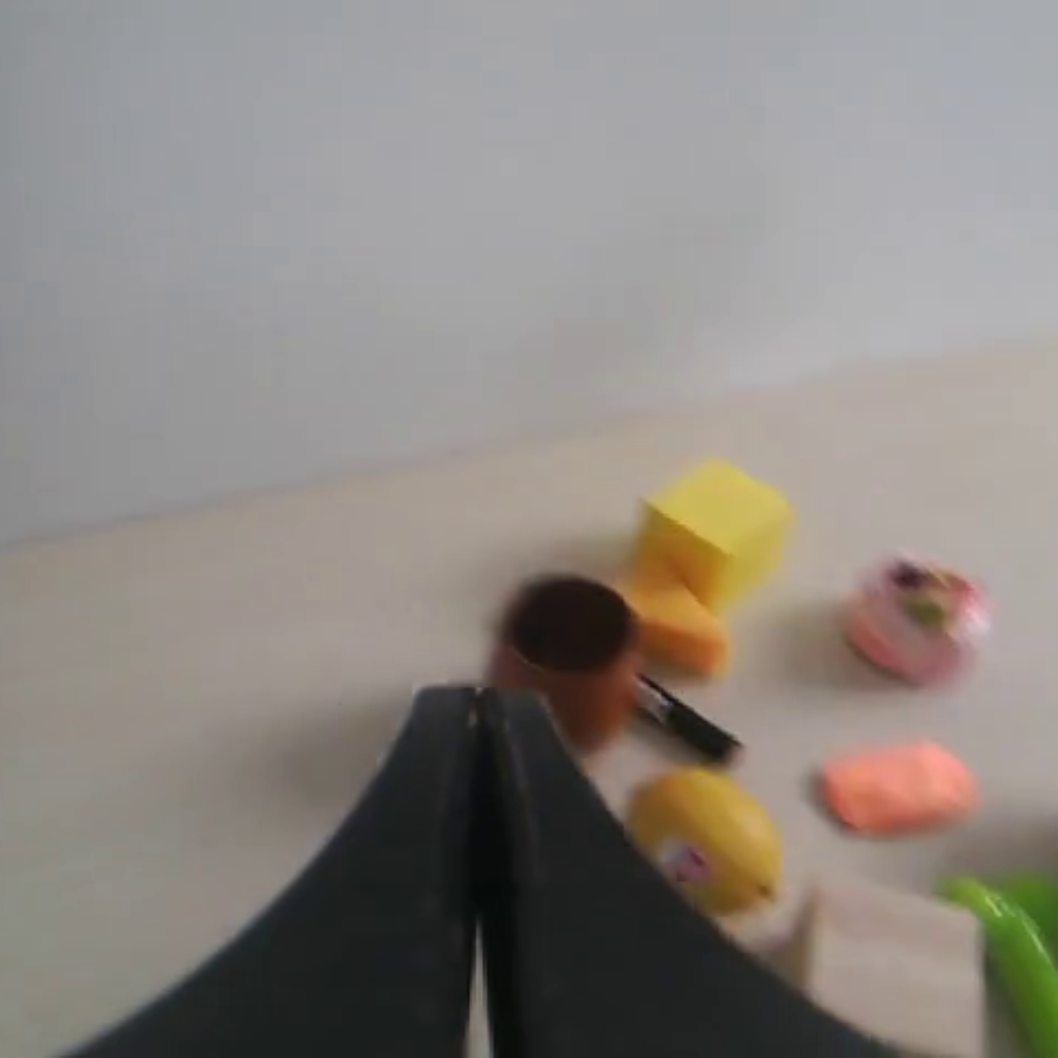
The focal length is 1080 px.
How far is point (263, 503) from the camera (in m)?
0.664
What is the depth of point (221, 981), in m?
0.065
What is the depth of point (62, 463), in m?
0.609
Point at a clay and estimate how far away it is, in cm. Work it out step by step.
Position in the image: (895, 785)
Opposite edges: (820, 803), (972, 777)
Size in the image = sqrt((972 - 820)^2 + (803 - 777)^2) = 154 px
Actual size: about 7.7 cm
Distance from the camera = focal length * actual size / size in the image = 1080 * 7.7 / 154 = 54.0 cm
